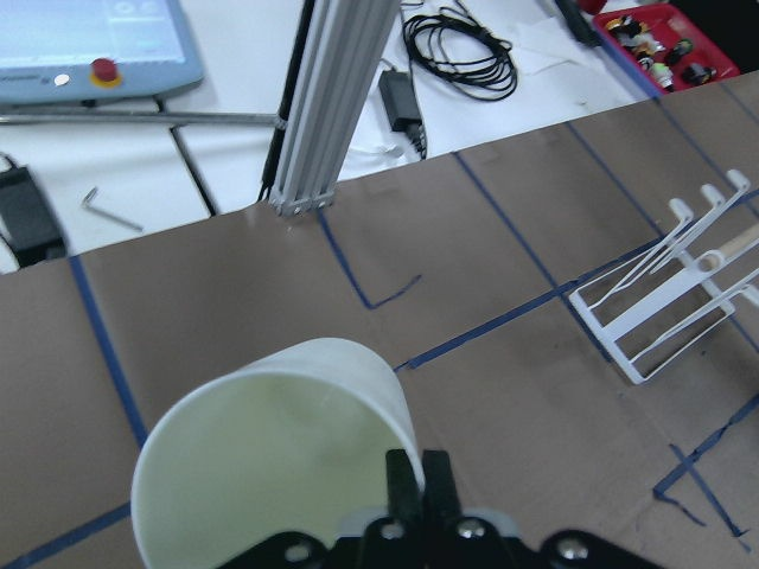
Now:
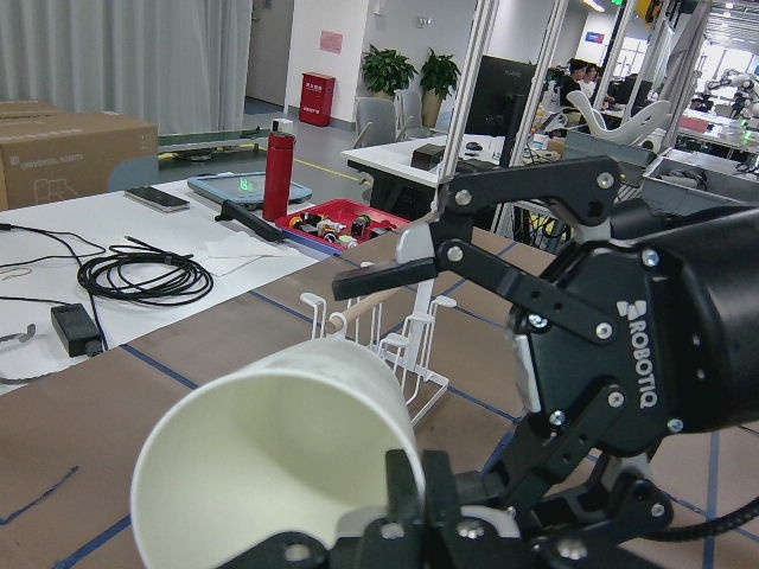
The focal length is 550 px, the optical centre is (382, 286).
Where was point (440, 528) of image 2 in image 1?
on the gripper
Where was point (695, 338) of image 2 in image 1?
moved
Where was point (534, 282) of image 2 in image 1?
moved
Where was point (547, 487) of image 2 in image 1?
moved
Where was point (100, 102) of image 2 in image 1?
out of view
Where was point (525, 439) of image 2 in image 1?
moved
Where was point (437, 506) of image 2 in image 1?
on the gripper
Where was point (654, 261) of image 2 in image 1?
out of view
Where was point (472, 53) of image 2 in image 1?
out of view
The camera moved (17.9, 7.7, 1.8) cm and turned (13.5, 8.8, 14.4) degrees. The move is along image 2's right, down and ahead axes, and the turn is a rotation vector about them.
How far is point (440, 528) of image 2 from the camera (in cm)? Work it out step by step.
In image 1: it moves with the camera, so can't triangulate
Depth by eye ≈ 11.9 cm
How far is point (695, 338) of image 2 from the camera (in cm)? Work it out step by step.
In image 1: it moved, so can't triangulate
Depth by eye ≈ 18.0 cm
